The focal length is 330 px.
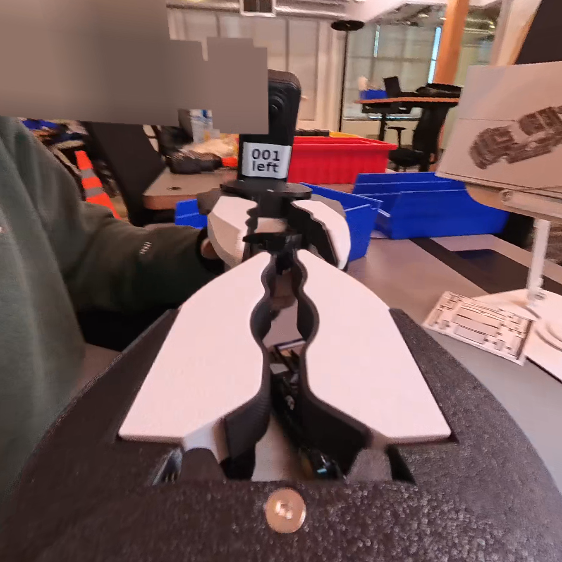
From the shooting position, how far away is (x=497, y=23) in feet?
15.751

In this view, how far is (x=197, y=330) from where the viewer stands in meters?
0.089

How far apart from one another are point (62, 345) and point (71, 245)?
0.412 feet

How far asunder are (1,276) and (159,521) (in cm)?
25.7

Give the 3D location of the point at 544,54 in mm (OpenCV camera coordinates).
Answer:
(281, -241, 348)

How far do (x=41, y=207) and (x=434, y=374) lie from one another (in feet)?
1.270

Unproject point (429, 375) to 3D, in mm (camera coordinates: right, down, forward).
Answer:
(34, 21, 75)

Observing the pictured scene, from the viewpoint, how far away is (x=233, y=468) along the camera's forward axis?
249 millimetres

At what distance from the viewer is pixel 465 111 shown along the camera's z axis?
0.398 metres

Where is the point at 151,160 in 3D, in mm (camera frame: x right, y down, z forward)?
(-498, -463, 1282)

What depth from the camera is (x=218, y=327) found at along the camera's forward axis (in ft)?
0.293

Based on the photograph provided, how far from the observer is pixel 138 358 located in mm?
81

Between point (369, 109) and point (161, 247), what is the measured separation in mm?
4017

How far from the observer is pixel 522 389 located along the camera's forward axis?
322 millimetres

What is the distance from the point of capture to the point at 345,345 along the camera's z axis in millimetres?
84

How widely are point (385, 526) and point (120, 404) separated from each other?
54mm

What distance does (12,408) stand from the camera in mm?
222
